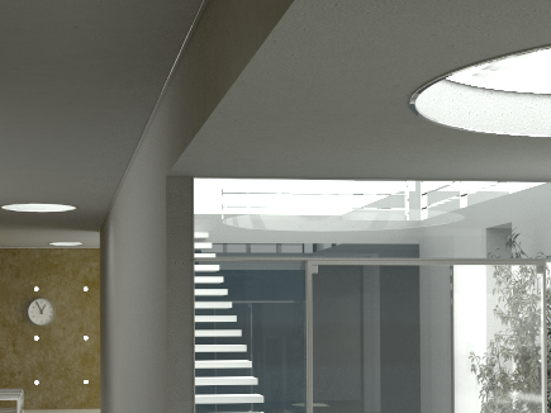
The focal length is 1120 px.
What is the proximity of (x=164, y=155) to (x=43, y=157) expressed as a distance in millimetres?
3180

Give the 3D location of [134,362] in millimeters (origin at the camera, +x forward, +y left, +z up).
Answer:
(10915, 1382, -1535)

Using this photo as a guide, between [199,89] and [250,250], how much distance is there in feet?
6.84

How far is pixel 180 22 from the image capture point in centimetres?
628

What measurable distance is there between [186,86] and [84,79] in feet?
3.68

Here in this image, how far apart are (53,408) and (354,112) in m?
17.8

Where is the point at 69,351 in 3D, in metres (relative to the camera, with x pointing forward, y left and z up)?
(22.46, 4.19, -2.93)

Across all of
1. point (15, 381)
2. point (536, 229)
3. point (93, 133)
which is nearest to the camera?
point (536, 229)

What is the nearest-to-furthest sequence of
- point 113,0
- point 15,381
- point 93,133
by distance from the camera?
1. point 113,0
2. point 93,133
3. point 15,381

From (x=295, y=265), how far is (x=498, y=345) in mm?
1610

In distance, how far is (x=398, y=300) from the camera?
26.9 ft

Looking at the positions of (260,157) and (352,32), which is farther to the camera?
(260,157)

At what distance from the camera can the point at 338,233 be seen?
8.20m

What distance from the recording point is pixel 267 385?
798cm

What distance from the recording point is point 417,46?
448cm

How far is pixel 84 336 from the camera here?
888 inches

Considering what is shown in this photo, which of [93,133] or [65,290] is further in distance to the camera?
[65,290]

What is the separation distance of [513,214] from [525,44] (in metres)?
4.12

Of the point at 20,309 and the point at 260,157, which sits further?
the point at 20,309

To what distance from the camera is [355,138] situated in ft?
21.6

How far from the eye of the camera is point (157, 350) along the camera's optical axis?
8.55 metres

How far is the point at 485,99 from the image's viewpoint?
641 centimetres

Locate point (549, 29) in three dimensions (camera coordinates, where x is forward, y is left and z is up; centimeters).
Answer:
(428, -100, 64)
